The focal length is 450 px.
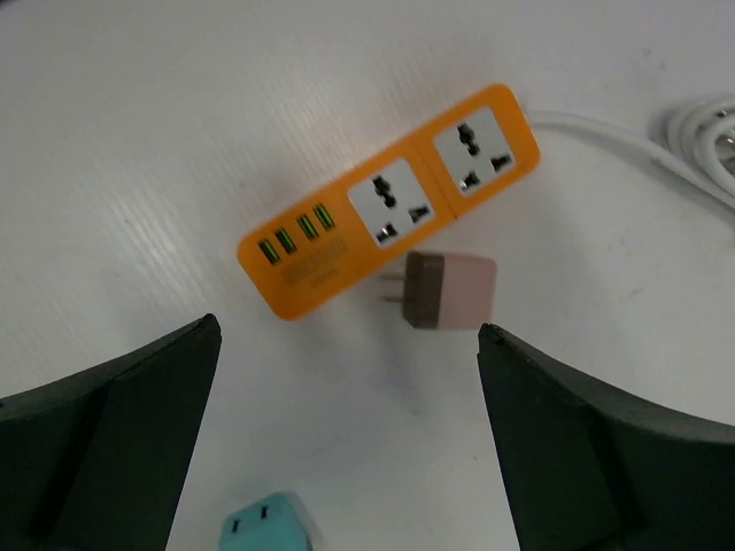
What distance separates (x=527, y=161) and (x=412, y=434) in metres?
0.173

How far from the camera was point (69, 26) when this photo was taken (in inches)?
8.39

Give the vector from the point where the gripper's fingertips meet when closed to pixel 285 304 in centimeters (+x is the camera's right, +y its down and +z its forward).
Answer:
(-3.4, -0.5, 7.3)

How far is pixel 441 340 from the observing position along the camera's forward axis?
10.67 inches

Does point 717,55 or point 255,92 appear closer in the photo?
point 255,92

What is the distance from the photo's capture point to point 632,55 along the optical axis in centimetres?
25.8

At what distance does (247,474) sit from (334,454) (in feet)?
0.174

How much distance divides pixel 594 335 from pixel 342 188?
190 mm

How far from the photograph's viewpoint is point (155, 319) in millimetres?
243

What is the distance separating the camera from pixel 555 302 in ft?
0.912

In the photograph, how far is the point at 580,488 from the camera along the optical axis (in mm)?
79

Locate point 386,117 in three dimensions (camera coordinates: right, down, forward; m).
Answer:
(0.011, -0.087, 0.243)

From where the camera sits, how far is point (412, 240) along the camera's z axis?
0.227 meters

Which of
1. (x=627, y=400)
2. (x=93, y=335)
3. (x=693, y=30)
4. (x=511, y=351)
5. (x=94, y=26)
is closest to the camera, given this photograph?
(x=627, y=400)

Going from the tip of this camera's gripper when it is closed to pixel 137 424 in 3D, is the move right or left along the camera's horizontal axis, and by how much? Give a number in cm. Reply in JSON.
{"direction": "left", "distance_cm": 4.4}

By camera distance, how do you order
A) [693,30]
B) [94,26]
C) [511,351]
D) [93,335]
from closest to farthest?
[511,351] < [94,26] < [93,335] < [693,30]

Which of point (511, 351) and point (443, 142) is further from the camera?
point (443, 142)

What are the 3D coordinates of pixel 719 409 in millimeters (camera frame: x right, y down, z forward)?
(248, 92, 312)

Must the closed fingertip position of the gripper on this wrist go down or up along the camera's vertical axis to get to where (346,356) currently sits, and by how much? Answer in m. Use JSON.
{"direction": "down", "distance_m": 0.028}

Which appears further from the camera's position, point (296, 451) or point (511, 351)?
point (296, 451)

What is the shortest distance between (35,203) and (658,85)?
351 mm

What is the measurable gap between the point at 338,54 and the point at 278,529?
262 millimetres

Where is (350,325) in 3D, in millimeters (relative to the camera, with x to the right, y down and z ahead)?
(-9, 27, 261)

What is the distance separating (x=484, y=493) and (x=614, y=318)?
0.142 metres

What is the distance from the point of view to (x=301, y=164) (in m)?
0.241

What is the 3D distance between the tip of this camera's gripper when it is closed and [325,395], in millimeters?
129

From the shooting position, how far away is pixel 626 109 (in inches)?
10.36
